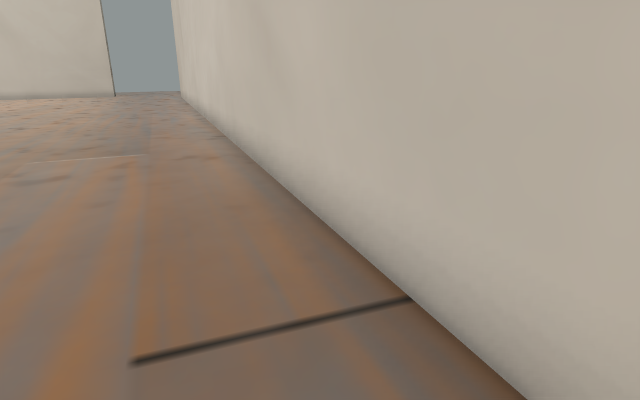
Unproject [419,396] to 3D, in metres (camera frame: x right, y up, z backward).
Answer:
(0.032, -0.064, -0.134)

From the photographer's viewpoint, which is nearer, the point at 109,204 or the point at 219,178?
the point at 109,204

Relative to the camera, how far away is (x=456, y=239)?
0.156m

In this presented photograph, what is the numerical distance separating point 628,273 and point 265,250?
0.182 m

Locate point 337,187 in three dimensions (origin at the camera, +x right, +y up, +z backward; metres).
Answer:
(0.011, 0.008, -0.260)

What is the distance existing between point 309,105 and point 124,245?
15.3 centimetres

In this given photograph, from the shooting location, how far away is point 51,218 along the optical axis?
305mm

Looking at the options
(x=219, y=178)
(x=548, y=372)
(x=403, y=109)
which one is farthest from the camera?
(x=219, y=178)

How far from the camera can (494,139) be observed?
132mm

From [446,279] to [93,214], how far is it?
0.269 m

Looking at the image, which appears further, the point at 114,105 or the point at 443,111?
the point at 114,105

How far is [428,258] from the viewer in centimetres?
17.5

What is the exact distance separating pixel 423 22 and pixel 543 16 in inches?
2.21

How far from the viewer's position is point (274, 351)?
15.6 cm

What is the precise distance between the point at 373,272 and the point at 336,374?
8.0cm

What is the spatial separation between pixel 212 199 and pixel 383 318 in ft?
0.700

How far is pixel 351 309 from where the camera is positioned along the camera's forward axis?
0.183 metres

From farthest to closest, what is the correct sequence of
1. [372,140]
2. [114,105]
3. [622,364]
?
[114,105]
[372,140]
[622,364]

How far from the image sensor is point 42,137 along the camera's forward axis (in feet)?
2.325

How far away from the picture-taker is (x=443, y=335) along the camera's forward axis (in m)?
0.164

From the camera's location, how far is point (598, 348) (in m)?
0.107

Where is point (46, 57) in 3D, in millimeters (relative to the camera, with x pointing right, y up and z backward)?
(-1244, 648, -1866)

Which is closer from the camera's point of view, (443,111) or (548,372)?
(548,372)
